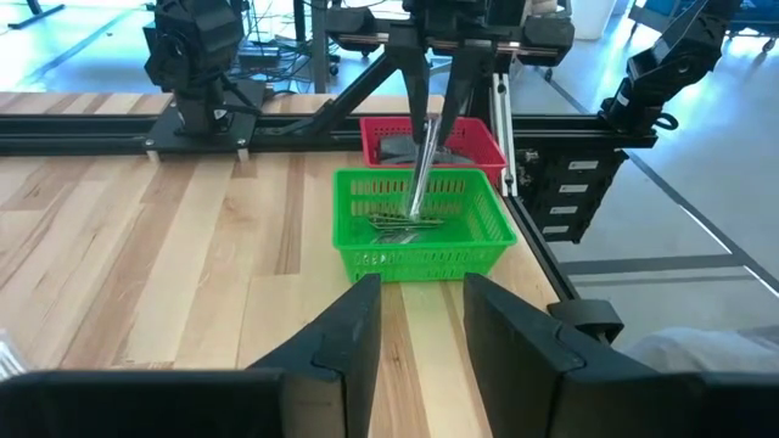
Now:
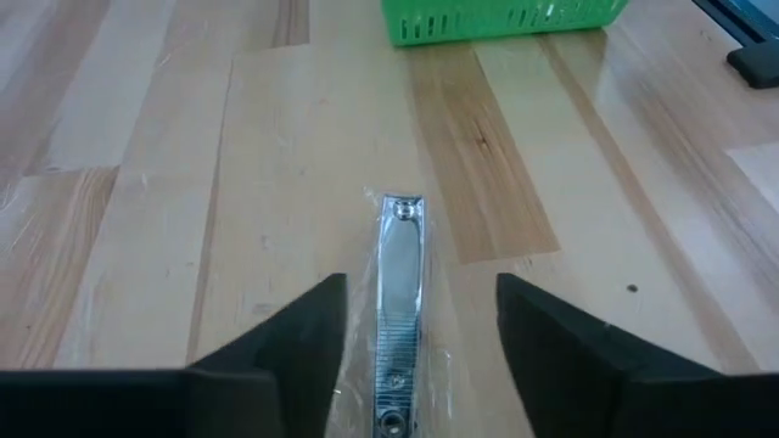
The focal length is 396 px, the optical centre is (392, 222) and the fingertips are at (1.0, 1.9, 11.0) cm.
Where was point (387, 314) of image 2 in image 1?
out of view
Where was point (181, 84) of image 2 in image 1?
[215, 299]
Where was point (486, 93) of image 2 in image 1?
[403, 323]
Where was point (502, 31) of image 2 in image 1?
[417, 278]
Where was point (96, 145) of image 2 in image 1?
[159, 342]
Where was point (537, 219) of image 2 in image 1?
[420, 418]
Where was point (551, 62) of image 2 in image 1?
[446, 301]
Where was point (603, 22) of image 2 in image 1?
[481, 272]
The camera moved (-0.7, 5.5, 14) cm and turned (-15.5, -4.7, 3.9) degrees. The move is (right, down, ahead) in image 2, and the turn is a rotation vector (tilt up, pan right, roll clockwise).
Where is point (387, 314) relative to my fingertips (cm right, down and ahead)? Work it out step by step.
Same point in image 1: out of view, so can't triangulate
Depth by eye ~ 12.6 cm
Right of the camera = (x - centre x) * depth / focal length = (387 - 392) * 12.6 / 396 = -0.2 cm
Down from the camera = (y - centre y) * depth / focal length = (314 - 222) * 12.6 / 396 = 2.9 cm
From the fingertips = (right, down, depth) - fingertips = (-0.2, 2.9, 12.6) - (1.0, 1.9, 11.0) = (-1.2, 1.0, 1.6) cm
Would the fingertips close on that exact spot? maybe
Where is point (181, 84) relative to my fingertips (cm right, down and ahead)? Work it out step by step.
Same point in image 1: (215, 299)
Lens distortion: small
Corrected for the turn = (215, 299) rotated by (15.5, 4.7, -3.9) degrees = (257, 200)
Disparity in y = 200 - 84 = 116 px
Pixels from centre = 200 - 222 = -22 px
Depth = (focal length * move down - pixels from centre * move ahead) / disparity = (396 * 5.5 - (-22) * 14) / 116 = (2178 - (-308)) / 116 = 2486 / 116 = 21.4 cm
Right of the camera = (x - centre x) * depth / focal length = (181 - 392) * 21.4 / 396 = -11.4 cm
Down from the camera = (y - centre y) * depth / focal length = (84 - 222) * 21.4 / 396 = -7.5 cm
From the fingertips = (right, down, depth) - fingertips = (-11.4, -7.5, 21.4) - (1.0, 1.9, 11.0) = (-12.4, -9.4, 10.4) cm
Would the fingertips close on that exact spot? no
